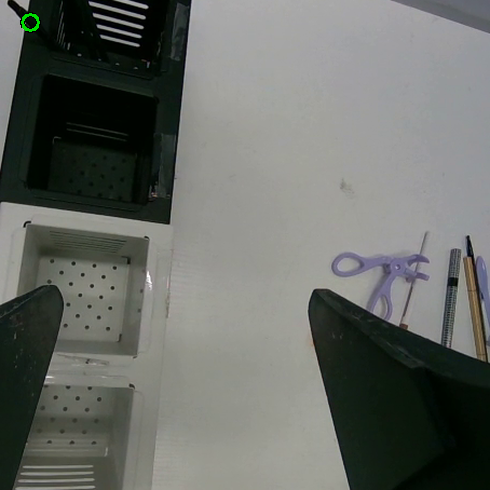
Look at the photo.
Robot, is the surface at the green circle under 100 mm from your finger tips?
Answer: no
